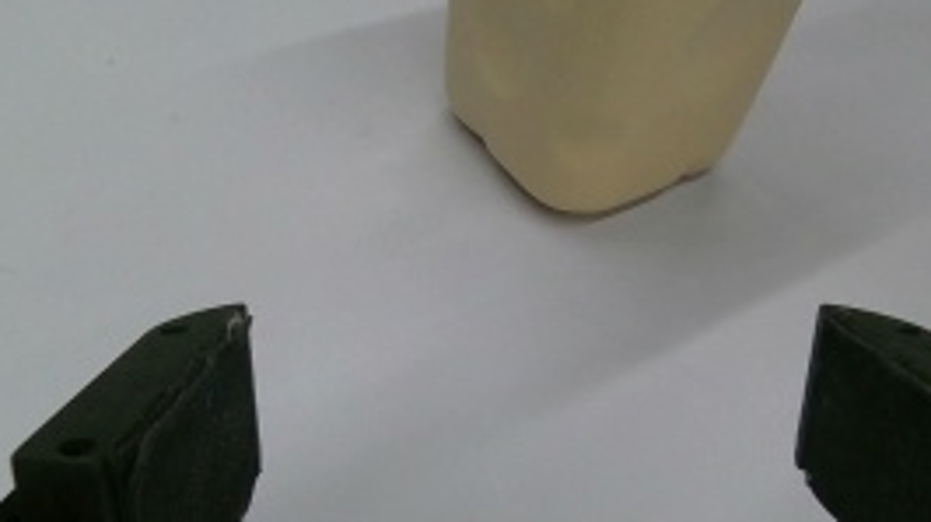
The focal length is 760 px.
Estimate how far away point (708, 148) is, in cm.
24.8
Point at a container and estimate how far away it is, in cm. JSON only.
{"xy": [617, 78], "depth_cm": 20.1}
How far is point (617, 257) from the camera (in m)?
0.242
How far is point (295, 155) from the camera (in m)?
0.251
